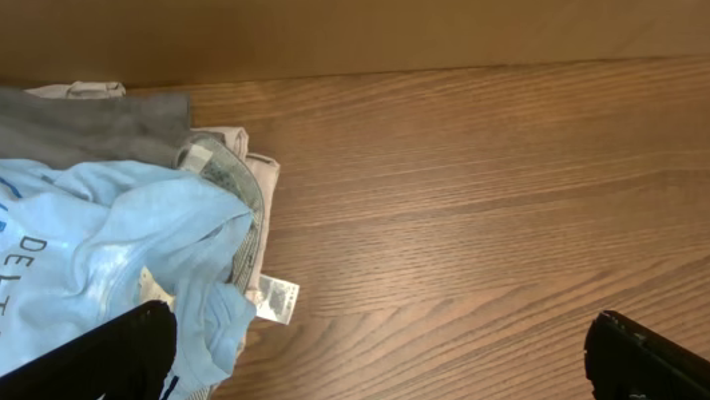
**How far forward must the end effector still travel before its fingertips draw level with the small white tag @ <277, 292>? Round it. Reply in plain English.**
To be level with the small white tag @ <277, 292>, the gripper must still advance 9in.

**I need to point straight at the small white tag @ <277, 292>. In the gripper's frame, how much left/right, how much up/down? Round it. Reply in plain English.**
The in-plane displacement from the gripper axis to the small white tag @ <277, 292> amounts to 4in left and 8in down.

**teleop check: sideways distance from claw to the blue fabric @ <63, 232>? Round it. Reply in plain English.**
The side-to-side move that centers the gripper on the blue fabric is 8in left.

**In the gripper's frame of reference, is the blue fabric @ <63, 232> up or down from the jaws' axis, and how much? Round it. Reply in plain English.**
The gripper's vertical error to the blue fabric @ <63, 232>, expressed in its own frame, is 3in down.

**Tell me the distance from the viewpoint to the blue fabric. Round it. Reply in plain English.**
From the look of it, the blue fabric is 11in from the camera.

